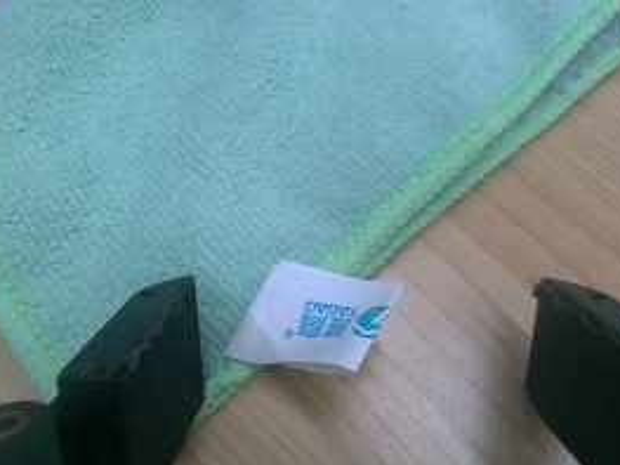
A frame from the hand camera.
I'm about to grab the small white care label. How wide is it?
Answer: 3 cm
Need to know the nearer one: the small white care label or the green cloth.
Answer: the small white care label
